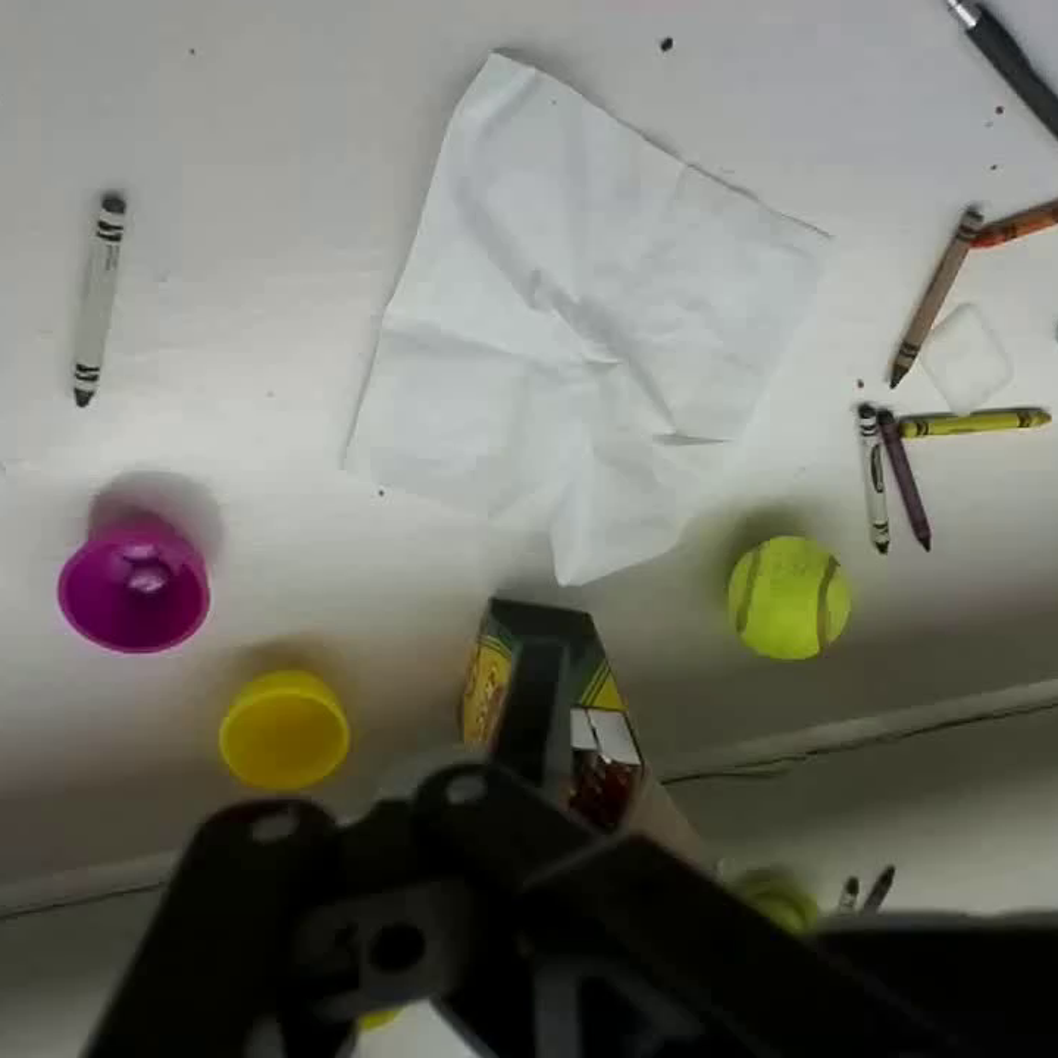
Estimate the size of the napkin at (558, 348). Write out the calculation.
True size ≈ 18.8 cm
Edges: (473, 512), (663, 148)
Size in pixels = √((663 − 473)² + (512 − 148)²) = 411 px
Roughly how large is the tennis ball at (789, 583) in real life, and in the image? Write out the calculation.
True size ≈ 6.2 cm
Edges: (789, 535), (789, 660)
Size in pixels = 660 − 535 = 125 px
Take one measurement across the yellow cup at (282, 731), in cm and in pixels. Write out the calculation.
True size ≈ 5.9 cm
Edges: (218, 731), (350, 731)
Size in pixels = 350 − 218 = 132 px
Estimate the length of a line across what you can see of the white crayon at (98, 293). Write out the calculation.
True size ≈ 8.9 cm
Edges: (80, 406), (115, 193)
Size in pixels = √((115 − 80)² + (406 − 193)²) = 216 px
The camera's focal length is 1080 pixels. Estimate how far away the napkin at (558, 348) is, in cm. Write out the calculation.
Depth = focal length × true size ÷ size in pixels = 1080 × 18.8 ÷ 411 = 49.4 cm
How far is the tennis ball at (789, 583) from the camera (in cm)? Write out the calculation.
Depth = focal length × true size ÷ size in pixels = 1080 × 6.2 ÷ 125 = 53.6 cm
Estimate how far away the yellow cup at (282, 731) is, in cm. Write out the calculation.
Depth = focal length × true size ÷ size in pixels = 1080 × 5.9 ÷ 132 = 48.3 cm
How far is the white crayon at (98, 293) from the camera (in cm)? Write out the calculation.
Depth = focal length × true size ÷ size in pixels = 1080 × 8.9 ÷ 216 = 44.5 cm
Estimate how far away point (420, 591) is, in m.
0.533
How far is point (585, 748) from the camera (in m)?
0.459
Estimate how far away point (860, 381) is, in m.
0.538
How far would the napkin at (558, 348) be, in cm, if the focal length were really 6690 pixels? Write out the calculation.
Depth = focal length × true size ÷ size in pixels = 6690 × 18.8 ÷ 411 = 306.0 cm
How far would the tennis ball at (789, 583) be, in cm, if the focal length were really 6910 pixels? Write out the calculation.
Depth = focal length × true size ÷ size in pixels = 6910 × 6.2 ÷ 125 = 342.7 cm
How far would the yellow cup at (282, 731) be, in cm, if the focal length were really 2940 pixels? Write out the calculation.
Depth = focal length × true size ÷ size in pixels = 2940 × 5.9 ÷ 132 = 131.4 cm
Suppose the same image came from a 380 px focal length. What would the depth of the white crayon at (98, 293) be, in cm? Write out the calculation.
Depth = focal length × true size ÷ size in pixels = 380 × 8.9 ÷ 216 = 15.7 cm
